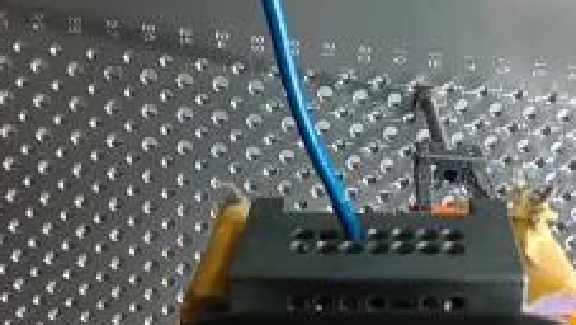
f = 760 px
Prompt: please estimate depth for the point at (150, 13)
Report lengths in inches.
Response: 17.0 inches

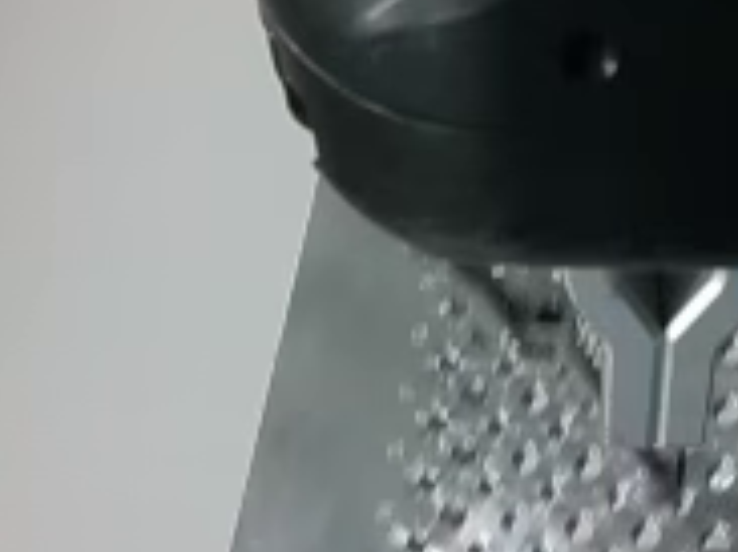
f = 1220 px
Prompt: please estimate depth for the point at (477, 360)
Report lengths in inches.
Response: 15.4 inches

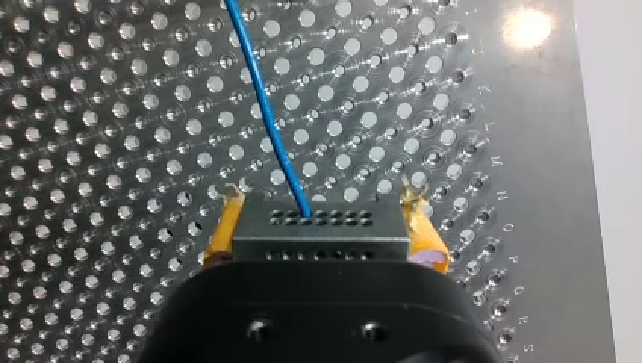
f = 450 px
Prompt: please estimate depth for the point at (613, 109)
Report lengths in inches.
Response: 9.9 inches

